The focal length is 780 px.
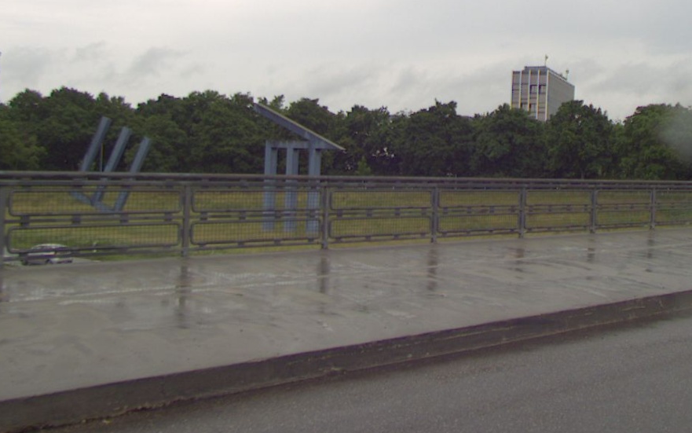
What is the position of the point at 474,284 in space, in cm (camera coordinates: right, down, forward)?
(150, 75, 906)

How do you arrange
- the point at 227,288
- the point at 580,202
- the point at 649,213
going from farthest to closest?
the point at 649,213
the point at 580,202
the point at 227,288

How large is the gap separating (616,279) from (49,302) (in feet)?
21.1

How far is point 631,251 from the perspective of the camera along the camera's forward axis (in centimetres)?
1233

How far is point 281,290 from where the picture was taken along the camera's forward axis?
8077mm

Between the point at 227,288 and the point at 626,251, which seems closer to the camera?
the point at 227,288

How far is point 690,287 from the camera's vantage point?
915cm

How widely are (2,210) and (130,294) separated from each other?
2.23m

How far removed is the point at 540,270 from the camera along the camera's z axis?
33.1ft

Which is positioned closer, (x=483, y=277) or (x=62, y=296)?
(x=62, y=296)

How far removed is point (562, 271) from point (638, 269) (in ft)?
4.01

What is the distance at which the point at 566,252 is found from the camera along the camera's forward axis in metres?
12.0

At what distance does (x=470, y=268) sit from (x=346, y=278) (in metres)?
1.85

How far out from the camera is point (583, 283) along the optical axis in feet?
30.2

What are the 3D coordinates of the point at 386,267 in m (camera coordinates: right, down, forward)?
(0.53, 0.62, 10.02)

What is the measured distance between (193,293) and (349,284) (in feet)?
5.74

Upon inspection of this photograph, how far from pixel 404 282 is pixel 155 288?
2.74 metres

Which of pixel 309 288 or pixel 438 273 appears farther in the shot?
pixel 438 273

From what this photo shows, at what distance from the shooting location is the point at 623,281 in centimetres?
939

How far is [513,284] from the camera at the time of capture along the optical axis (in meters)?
9.02

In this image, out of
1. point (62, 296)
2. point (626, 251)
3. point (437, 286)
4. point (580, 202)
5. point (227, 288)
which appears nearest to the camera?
point (62, 296)

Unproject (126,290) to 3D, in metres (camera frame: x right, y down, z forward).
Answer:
(-2.14, 0.69, 7.85)

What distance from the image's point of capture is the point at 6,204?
8.86 meters
